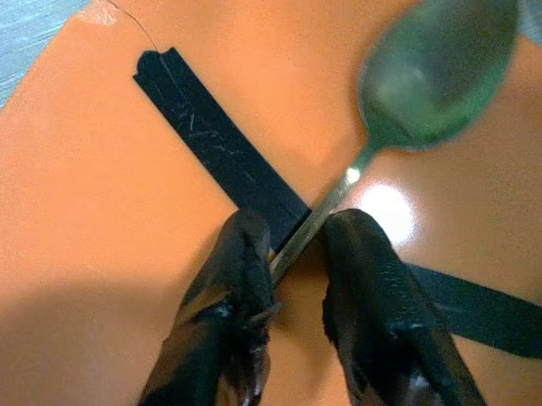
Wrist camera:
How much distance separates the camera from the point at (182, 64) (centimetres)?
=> 11.3 cm
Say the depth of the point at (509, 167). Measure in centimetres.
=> 10.5 cm
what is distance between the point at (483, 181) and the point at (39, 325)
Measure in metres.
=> 0.140 m
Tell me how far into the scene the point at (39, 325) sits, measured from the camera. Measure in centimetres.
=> 10.1 cm
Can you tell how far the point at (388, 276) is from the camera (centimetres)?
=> 6.7 cm
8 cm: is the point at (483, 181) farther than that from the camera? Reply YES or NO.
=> YES
